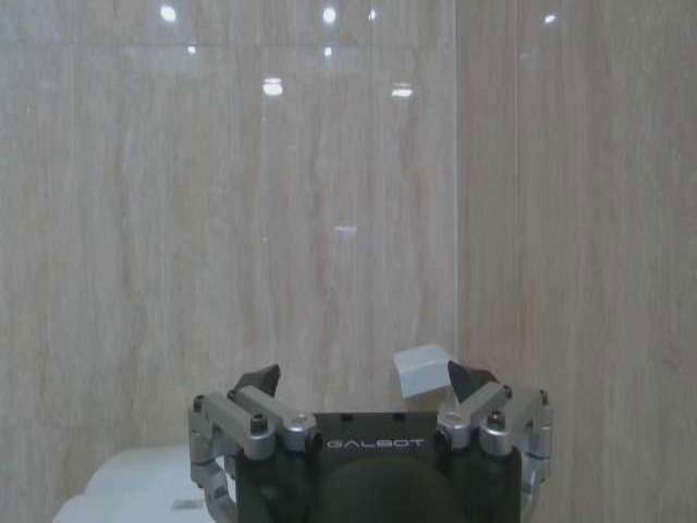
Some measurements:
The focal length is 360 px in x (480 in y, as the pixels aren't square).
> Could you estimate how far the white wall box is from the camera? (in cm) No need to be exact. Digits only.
63
